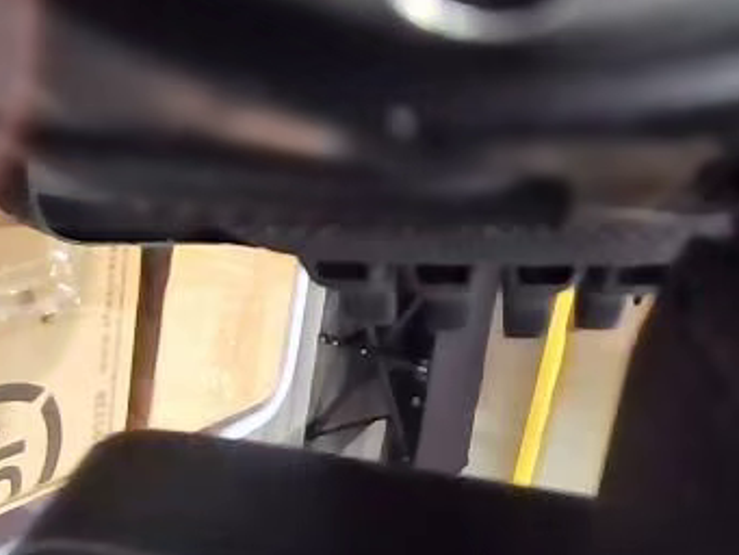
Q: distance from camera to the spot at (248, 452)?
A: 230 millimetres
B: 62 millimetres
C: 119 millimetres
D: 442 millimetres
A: C
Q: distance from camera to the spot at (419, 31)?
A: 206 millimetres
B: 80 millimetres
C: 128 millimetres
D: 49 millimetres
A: D
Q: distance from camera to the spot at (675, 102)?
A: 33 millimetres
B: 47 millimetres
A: B
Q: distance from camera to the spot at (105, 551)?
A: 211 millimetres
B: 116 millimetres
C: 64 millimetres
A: B
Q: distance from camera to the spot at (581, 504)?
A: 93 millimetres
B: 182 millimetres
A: A
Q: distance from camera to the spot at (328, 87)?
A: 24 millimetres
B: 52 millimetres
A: B
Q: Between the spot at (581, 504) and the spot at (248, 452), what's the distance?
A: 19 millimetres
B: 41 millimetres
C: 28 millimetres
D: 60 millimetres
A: D
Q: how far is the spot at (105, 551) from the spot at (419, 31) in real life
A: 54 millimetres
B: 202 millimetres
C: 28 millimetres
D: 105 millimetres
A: D
